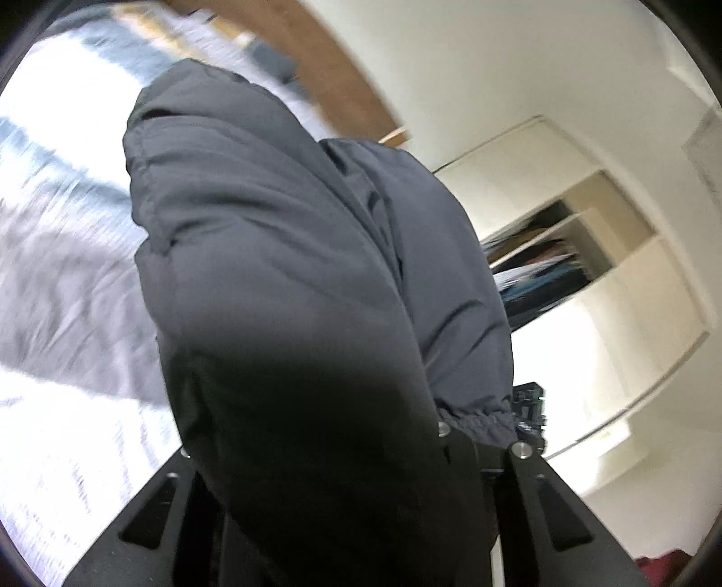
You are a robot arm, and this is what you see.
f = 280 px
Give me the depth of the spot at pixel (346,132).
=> 4.9 ft
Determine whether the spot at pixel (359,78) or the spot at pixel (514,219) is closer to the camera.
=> the spot at pixel (359,78)
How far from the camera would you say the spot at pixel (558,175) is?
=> 4.9 ft
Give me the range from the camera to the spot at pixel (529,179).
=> 5.3 ft
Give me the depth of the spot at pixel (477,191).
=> 6.0 ft
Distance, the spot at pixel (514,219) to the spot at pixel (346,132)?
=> 4.1 ft
